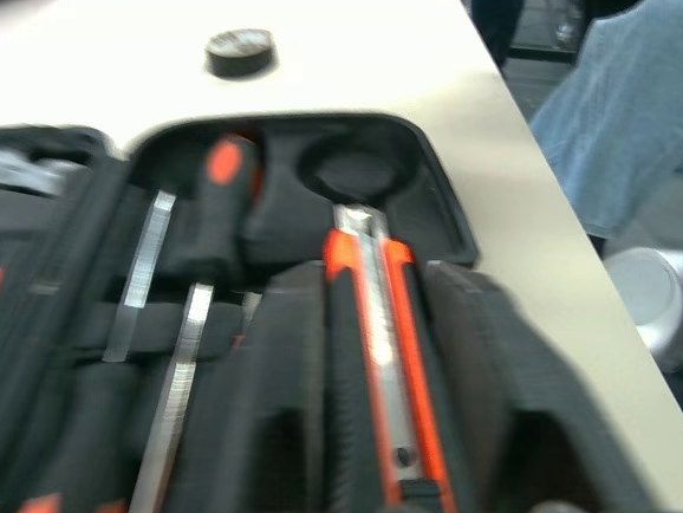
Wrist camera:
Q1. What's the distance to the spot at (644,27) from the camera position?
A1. Roughly 26.0 inches.

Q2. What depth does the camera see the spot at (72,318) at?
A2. Roughly 5.9 inches.

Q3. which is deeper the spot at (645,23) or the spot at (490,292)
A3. The spot at (645,23).

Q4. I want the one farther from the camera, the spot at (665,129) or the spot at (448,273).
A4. The spot at (665,129).

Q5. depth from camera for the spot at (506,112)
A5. Roughly 10.9 inches.

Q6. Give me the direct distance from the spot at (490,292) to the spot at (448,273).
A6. Roughly 0.6 inches.

